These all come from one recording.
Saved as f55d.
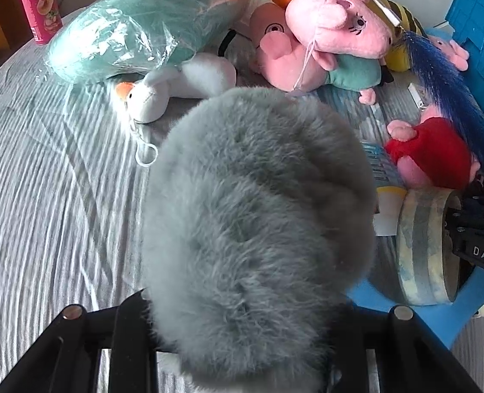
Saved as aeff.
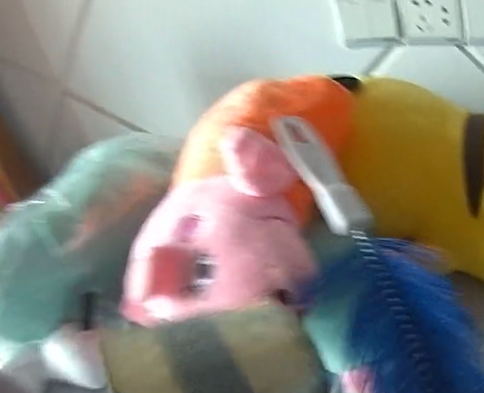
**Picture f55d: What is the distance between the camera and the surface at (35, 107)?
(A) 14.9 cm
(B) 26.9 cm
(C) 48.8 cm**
(B)

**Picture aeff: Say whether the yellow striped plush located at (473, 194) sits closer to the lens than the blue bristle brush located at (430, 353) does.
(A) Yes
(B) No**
(B)

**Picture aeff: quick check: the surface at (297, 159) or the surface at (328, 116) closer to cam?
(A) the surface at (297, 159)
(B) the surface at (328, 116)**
(A)

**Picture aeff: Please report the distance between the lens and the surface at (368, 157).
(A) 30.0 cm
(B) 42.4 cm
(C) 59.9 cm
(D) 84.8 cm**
(A)

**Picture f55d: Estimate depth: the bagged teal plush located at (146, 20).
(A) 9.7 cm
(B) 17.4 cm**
(B)

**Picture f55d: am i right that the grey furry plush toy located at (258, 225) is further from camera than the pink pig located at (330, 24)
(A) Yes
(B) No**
(B)

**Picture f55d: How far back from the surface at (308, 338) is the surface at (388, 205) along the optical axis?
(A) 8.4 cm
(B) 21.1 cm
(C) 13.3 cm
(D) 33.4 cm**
(C)

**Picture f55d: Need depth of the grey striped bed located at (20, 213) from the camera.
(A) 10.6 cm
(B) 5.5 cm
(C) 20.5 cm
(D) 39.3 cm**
(C)

